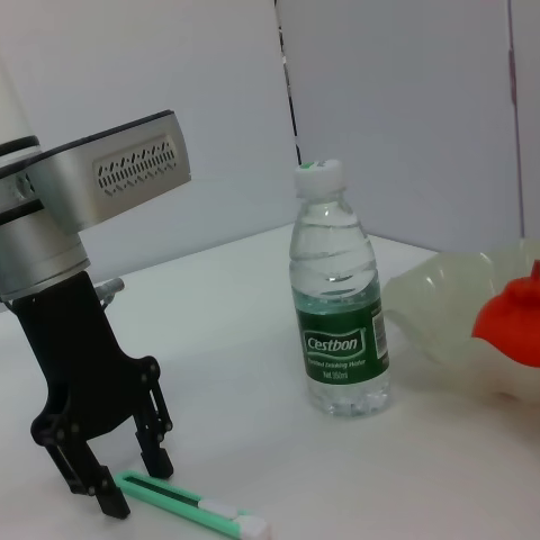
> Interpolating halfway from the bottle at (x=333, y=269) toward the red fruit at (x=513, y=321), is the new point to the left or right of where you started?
right
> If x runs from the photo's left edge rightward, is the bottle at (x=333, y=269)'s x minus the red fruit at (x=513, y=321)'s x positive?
no
